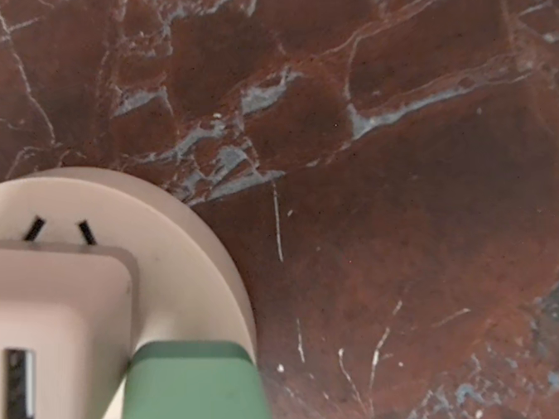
As far as I can tell, the point at (417, 219) is 17 centimeters from the camera.
Looking through the camera, the point at (536, 353) is about 17 centimeters away.
Seen from the camera, the point at (112, 106) lies at a depth of 15 centimeters.
Along the camera's viewing axis, the point at (336, 277) is 17 centimeters out.
The camera sees the point at (97, 142) at a depth of 15 centimeters.
The point at (292, 320) has a depth from the camera of 17 centimeters.
